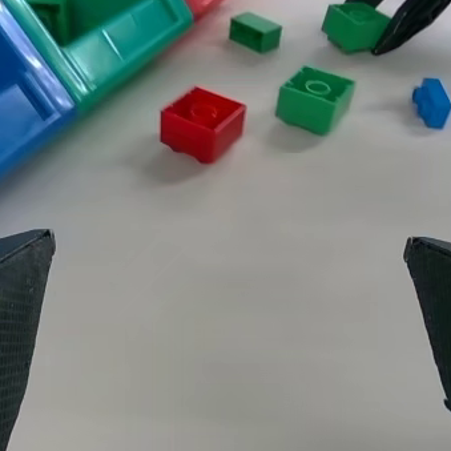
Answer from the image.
If the items were listed from top to bottom as they appear in the image, would the blue block seen at (x=431, y=100) come after the green brick seen at (x=355, y=27)?
=> yes
Suppose the red block seen at (x=204, y=123) stays put and the green block seen at (x=314, y=100) gets nudged away from it. Seen from the camera, does the green block seen at (x=314, y=100) slide right or left?
=> right
